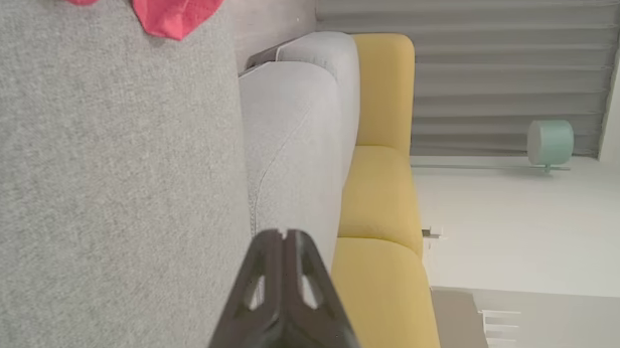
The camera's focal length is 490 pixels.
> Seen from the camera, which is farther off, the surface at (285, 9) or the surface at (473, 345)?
The surface at (285, 9).
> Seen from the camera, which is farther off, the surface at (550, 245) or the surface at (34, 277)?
The surface at (550, 245).
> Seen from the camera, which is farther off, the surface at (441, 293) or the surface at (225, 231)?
The surface at (441, 293).
